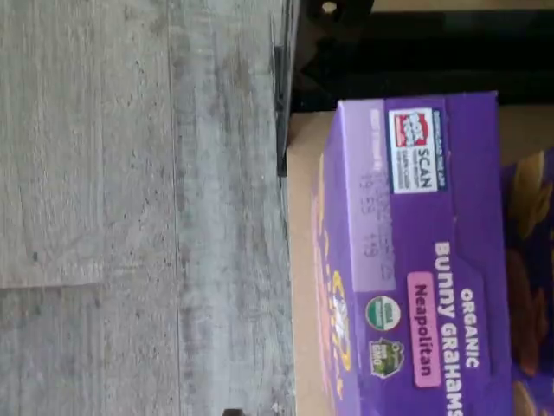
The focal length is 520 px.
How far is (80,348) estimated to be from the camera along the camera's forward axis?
40.9cm

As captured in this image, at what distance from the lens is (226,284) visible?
1.373 ft

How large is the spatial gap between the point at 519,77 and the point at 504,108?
3.7cm

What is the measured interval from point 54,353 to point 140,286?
0.268 feet

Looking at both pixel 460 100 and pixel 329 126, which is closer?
pixel 460 100

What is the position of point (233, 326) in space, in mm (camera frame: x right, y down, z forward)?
(-41, 87, 415)

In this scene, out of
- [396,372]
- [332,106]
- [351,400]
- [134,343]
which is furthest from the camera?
[134,343]

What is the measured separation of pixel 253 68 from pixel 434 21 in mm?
174

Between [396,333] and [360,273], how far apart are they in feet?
0.064

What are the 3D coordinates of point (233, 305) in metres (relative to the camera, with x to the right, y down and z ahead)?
(-0.041, 0.070, 0.417)

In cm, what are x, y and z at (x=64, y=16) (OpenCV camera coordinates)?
(-18.2, -16.6, 43.5)

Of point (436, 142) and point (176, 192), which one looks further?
point (176, 192)

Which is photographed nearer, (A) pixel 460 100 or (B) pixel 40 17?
(A) pixel 460 100

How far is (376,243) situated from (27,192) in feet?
1.170

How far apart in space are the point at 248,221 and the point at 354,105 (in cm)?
27.6

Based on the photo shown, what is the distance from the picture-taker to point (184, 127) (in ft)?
1.409

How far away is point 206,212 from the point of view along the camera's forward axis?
42.3cm

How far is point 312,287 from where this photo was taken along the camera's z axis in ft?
1.145

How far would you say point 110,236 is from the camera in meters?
0.418

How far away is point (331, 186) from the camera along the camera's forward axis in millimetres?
190

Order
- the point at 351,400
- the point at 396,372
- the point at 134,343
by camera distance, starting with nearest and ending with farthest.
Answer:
the point at 396,372 < the point at 351,400 < the point at 134,343

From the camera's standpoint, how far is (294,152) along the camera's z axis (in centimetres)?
35.7

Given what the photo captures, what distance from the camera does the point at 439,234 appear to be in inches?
5.90
